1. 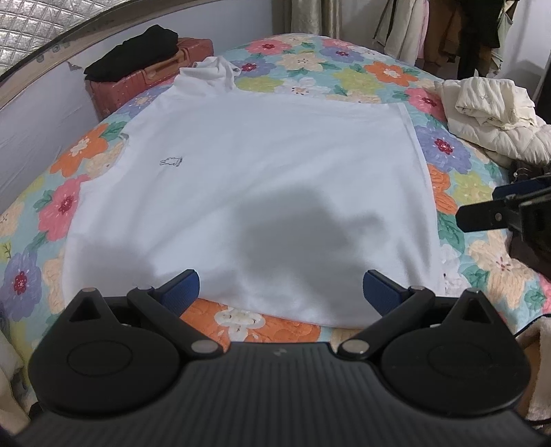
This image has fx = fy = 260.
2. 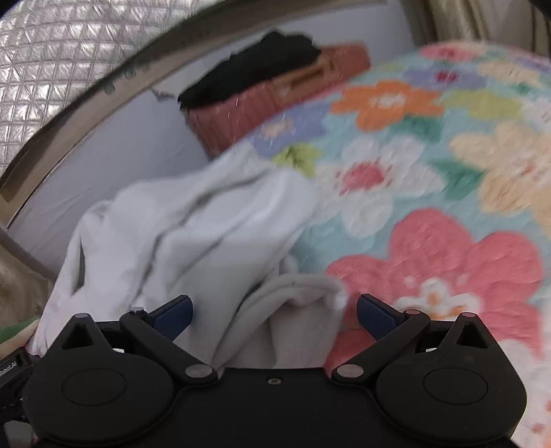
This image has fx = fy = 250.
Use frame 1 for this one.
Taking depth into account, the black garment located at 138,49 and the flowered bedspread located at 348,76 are 0.67 m apart.
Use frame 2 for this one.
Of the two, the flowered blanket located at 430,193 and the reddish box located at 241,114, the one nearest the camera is the flowered blanket.
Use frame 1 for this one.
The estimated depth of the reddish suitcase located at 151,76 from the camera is 0.64 m.
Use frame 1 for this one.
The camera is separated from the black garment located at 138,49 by 0.61 m.
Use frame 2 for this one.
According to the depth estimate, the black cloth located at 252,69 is 0.40 m from the camera.
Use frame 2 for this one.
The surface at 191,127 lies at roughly 0.62 m from the camera.
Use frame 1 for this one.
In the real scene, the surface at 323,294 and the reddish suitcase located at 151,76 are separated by 0.77 m, point to point.
